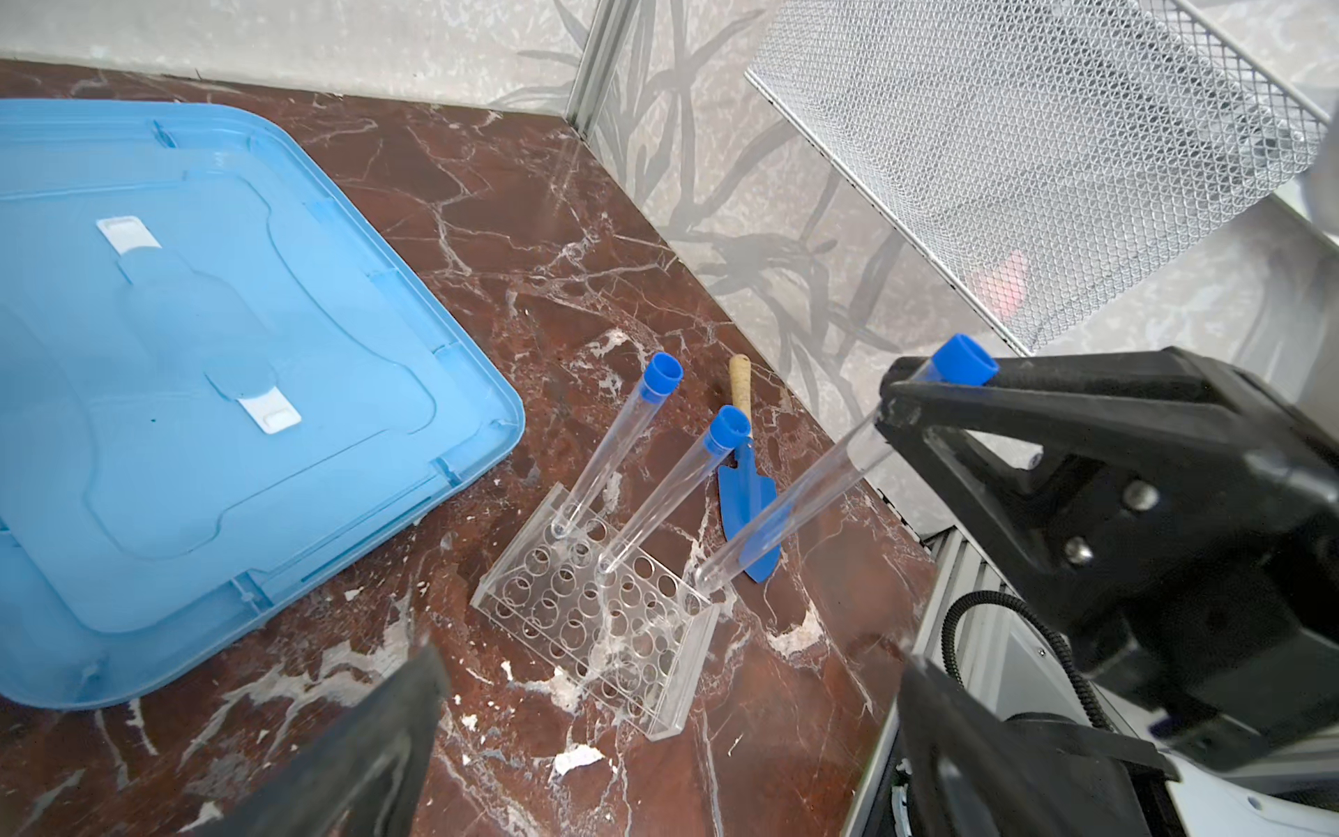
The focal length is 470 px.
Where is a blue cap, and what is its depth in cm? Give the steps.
Pixel: (727, 431)
Opposite edges: (714, 454), (741, 410)
Span in the image = sqrt((741 - 714)**2 + (454 - 410)**2) = 52 px
True span ~ 2.3 cm
Depth = focal length * true span / span in the image = 470 * 2.3 / 52 = 20.8 cm
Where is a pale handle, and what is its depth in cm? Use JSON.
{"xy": [741, 370], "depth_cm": 47.5}
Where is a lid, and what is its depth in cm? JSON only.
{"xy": [253, 399], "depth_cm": 26.8}
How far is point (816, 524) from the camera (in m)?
0.451
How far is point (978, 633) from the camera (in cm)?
47.1
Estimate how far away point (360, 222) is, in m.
0.361
